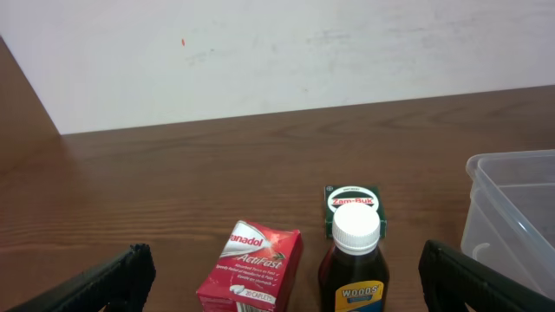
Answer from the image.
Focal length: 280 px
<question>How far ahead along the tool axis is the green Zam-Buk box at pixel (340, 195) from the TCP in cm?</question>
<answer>Roughly 21 cm.</answer>
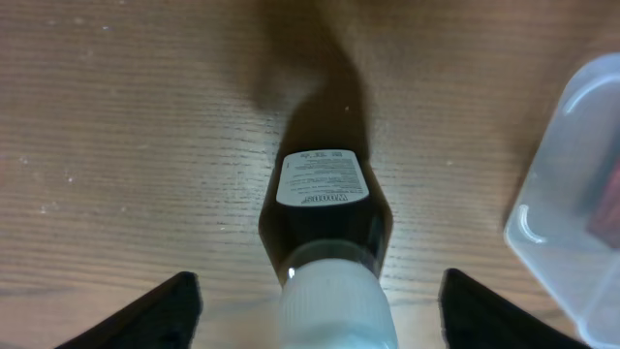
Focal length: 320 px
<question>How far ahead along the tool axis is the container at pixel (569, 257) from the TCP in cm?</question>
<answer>Roughly 9 cm.</answer>
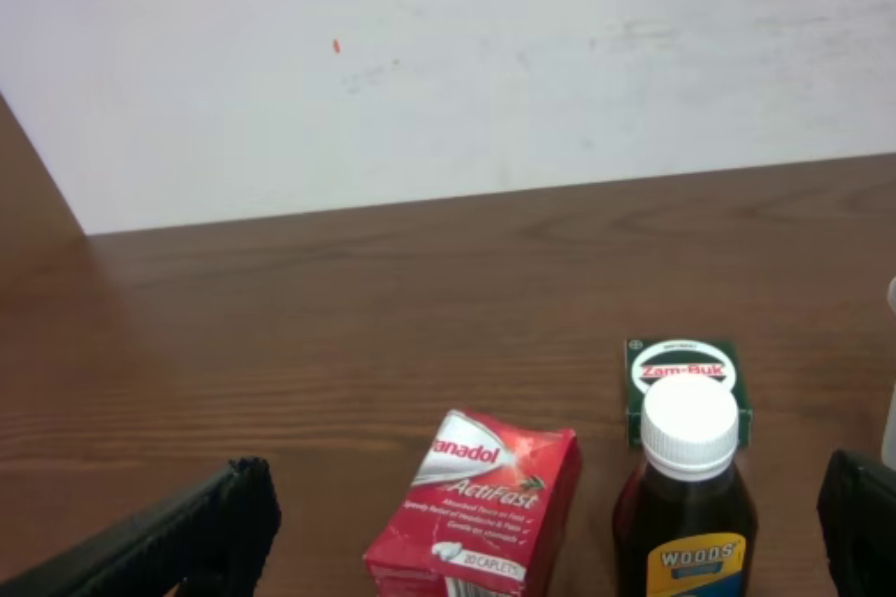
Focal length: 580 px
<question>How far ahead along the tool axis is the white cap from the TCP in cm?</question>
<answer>Roughly 7 cm.</answer>
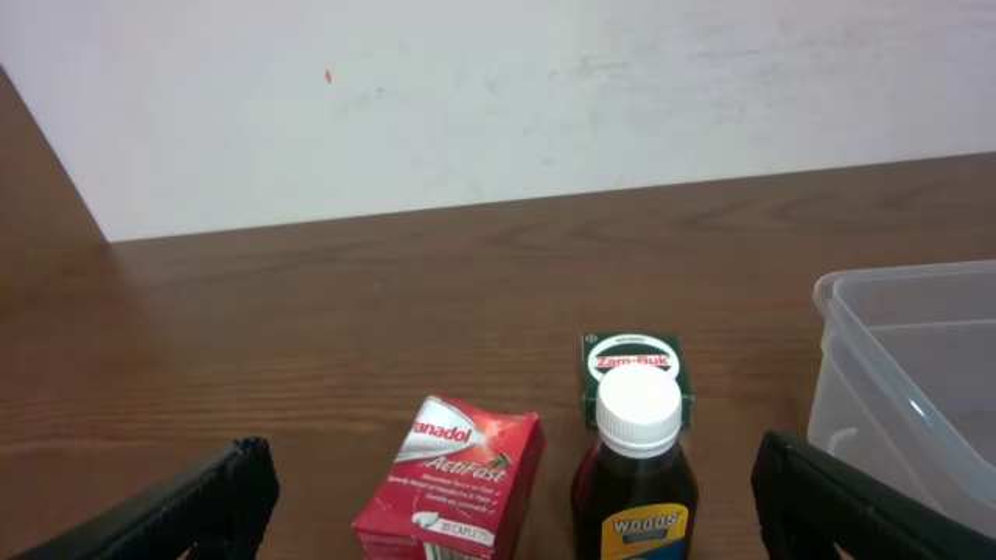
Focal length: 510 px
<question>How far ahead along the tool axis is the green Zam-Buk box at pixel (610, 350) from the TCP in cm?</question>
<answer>Roughly 20 cm.</answer>
